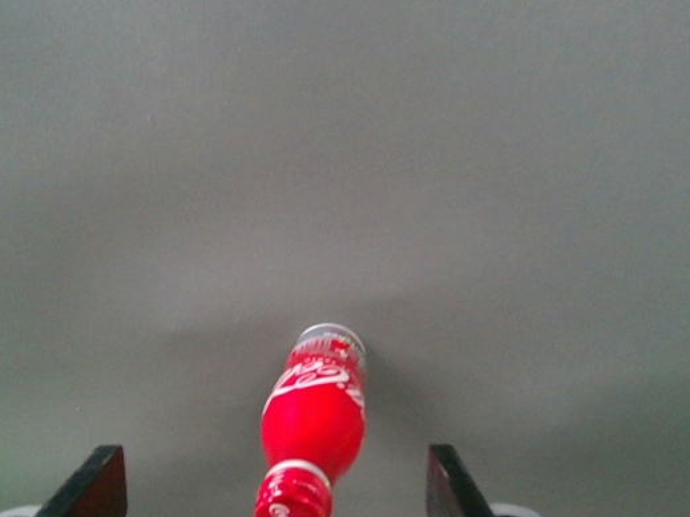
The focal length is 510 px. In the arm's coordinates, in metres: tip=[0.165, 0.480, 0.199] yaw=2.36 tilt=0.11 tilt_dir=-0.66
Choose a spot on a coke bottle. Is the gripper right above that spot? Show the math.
Coke bottle: at (311, 437)
Spot straight below the gripper: (321, 313)
Gap right in the image ≈ 0.007 m
Gap up in the image ≈ -0.021 m
Image right, in the arm's axes = (cos(yaw), sin(yaw)) = (cos(2.36), sin(2.36)) = (-0.710, 0.704)
Image up, in the arm's axes = (-sin(yaw), cos(yaw)) = (-0.704, -0.710)
Move = gap right · image right + gap up · image up = 0.007 · (-0.710, 0.704) + (-0.021) · (-0.704, -0.710) = (0.010, 0.020) m
Goal = tip + move = (0.165, 0.480) + (0.010, 0.020) = (0.175, 0.500) m
Distance to move = √(0.010² + 0.020²) = 0.022 m
Lined up (within 0.02 m)? 0.022 ≥ 0.02, so no
